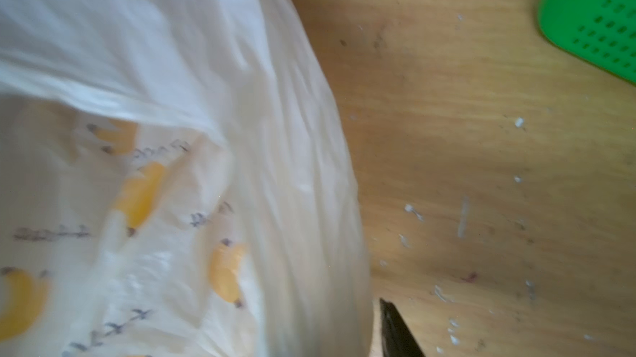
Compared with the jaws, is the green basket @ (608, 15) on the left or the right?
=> right
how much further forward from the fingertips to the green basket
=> 129mm
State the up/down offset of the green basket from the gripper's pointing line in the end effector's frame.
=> 108mm up
